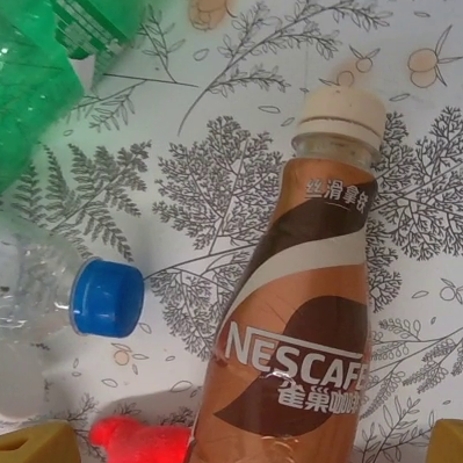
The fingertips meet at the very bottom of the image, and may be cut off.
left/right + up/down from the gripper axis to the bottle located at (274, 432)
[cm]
right: 0.7 cm; down: 3.4 cm

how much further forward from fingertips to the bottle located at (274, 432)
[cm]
3.7 cm

